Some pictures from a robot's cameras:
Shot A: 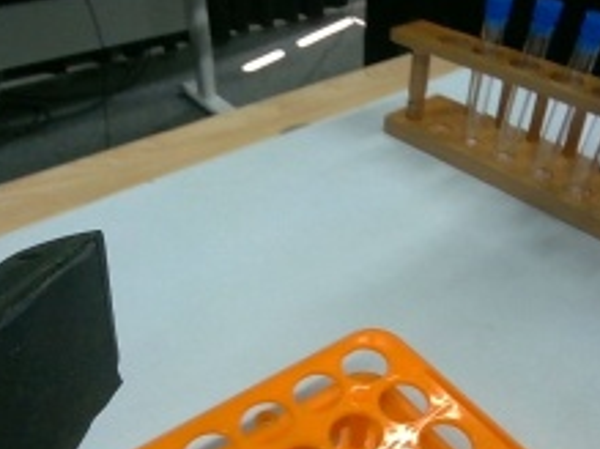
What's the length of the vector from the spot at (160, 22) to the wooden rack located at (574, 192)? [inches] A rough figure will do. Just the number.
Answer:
64
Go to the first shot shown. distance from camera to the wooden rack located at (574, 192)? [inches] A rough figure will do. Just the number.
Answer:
15
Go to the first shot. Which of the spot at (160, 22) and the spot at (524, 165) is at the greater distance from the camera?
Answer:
spot at (160, 22)
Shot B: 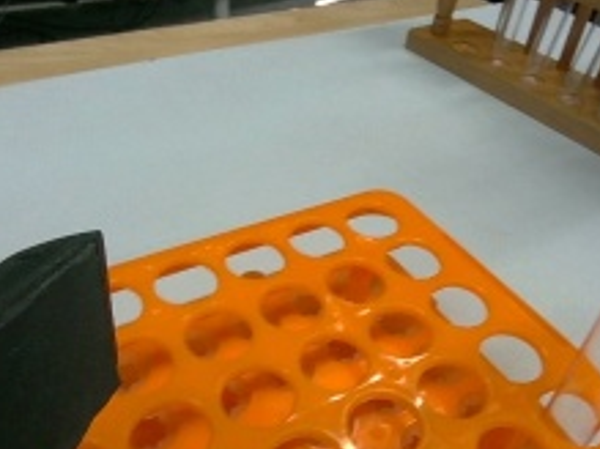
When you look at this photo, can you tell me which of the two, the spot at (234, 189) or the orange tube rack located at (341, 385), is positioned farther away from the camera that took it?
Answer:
spot at (234, 189)
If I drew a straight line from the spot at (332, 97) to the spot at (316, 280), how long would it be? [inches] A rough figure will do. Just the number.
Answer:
9
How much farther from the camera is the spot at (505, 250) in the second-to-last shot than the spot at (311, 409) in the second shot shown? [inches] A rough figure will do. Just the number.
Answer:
9
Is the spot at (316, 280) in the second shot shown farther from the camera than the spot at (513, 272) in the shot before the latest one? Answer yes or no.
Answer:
no
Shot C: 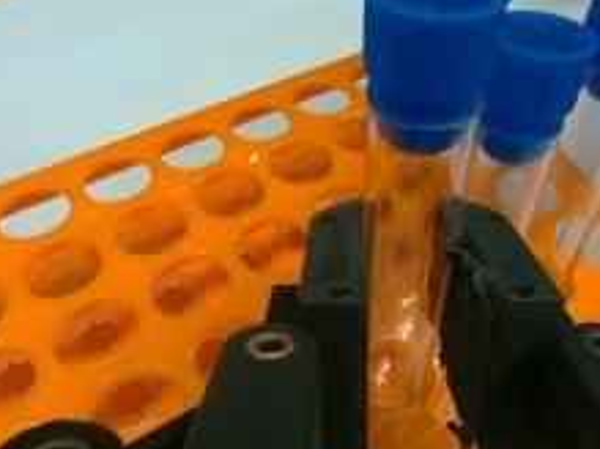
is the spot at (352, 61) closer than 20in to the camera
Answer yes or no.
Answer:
yes
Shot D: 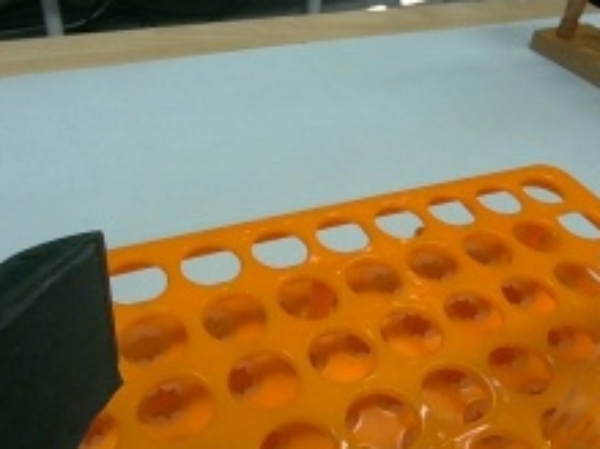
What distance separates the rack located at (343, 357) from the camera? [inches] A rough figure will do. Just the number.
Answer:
7
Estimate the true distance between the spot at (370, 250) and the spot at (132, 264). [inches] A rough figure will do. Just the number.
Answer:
3
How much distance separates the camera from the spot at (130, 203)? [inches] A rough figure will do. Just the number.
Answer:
11
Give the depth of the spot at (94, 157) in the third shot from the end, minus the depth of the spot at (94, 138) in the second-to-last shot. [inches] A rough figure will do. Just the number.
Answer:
2
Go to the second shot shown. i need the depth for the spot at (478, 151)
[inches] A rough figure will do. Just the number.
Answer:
14
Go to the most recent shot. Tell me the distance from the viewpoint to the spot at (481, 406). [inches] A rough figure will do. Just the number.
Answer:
6
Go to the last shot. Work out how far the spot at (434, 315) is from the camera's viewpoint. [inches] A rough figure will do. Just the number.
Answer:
7
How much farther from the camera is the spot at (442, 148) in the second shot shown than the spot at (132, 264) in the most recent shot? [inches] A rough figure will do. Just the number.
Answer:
6
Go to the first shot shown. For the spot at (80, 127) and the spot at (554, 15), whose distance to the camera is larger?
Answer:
spot at (80, 127)
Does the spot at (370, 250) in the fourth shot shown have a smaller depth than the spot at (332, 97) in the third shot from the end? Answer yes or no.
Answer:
yes
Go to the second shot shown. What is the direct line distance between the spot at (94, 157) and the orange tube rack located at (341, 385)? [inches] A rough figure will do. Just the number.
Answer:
8
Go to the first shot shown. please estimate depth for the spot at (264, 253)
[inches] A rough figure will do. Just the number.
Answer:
14
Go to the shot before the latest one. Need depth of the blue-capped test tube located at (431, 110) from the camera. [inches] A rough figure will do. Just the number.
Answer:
2
